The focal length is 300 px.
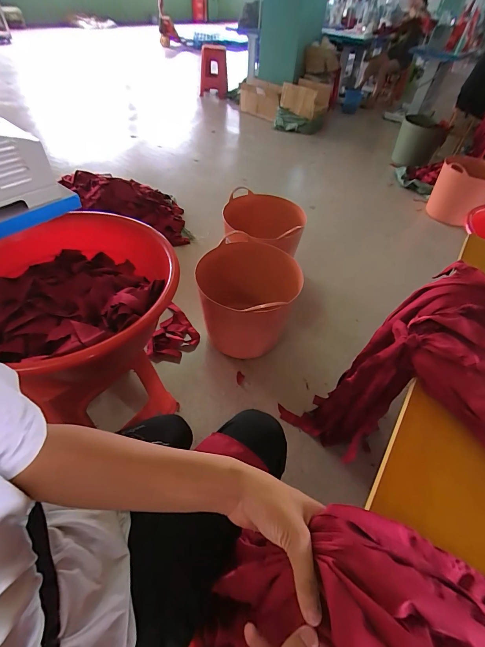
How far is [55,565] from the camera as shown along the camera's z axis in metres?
0.347

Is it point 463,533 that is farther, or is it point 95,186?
point 95,186

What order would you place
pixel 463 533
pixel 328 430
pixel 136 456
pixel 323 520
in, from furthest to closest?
pixel 328 430
pixel 463 533
pixel 136 456
pixel 323 520

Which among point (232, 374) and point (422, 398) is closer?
point (422, 398)

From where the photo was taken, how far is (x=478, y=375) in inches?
16.96

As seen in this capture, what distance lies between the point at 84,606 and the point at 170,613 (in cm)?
12.1

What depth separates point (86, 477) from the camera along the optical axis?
0.304 meters

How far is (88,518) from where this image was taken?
1.317ft

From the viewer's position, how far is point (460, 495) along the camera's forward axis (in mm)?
396

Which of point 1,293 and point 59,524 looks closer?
point 59,524

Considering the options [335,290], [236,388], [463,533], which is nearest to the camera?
[463,533]

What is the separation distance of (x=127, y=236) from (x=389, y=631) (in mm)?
944

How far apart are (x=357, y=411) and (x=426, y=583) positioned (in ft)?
2.488

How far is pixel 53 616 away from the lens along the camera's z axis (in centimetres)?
31.5

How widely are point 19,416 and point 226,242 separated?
116.0cm

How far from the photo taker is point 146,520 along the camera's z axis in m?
0.447

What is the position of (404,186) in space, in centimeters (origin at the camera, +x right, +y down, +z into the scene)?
(130.4, -110.2, 240.5)

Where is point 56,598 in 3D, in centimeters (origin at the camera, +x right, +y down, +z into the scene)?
(-20.4, 30.2, 32.8)

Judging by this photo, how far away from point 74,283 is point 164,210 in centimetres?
135.7

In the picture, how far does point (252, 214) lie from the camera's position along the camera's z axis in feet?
5.489

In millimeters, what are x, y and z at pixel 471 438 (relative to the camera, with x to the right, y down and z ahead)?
(324, 162, 423)

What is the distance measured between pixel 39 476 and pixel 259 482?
22.2 centimetres

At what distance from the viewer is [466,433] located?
0.427 metres
